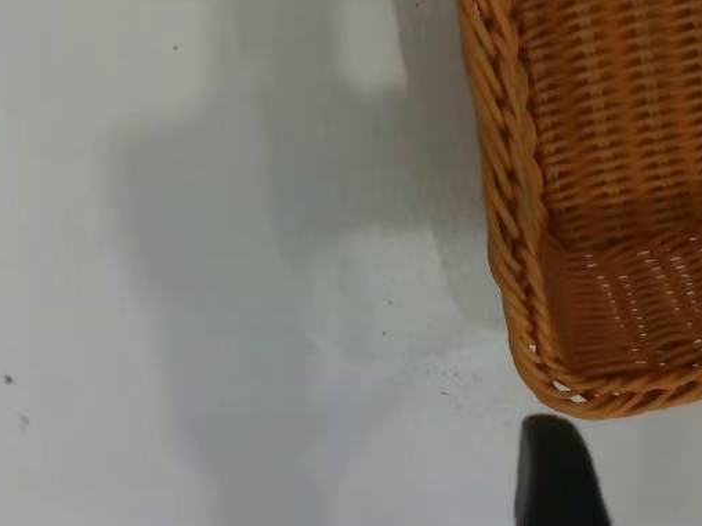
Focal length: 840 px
From this vantage point, how far off is point (7, 137) (mm)? Roughly is fine. Use a full sentence. Answer: The distance from the camera to point (7, 137) is 358 mm.
From this vantage point, how far off is point (514, 394) (mm)? Roughly is fine. Use a full sentence. Answer: The distance from the camera to point (514, 394) is 406 mm.
From this vantage point, how far off is point (630, 176) (mm)? Roughly is fine. Use a full sentence. Answer: The distance from the camera to point (630, 176) is 372 mm.
From this vantage point, how far off is point (257, 521) (mm)? Roughly is fine. Use a full sentence. Answer: The distance from the camera to point (257, 521) is 412 mm.
From this vantage point, how far off is point (38, 36) (mm)? Roughly is fine. Use a full sentence. Answer: The distance from the camera to point (38, 36) is 349 mm.
From this vantage point, how far off is point (691, 160) (mm)? Roughly is fine. Use a full sentence. Answer: The distance from the camera to point (691, 160) is 372 mm.
Need depth of point (411, 22) from the camera. Use mm. Roughly is fine. Use a full sentence. Answer: The camera is separated from point (411, 22) by 358 mm.
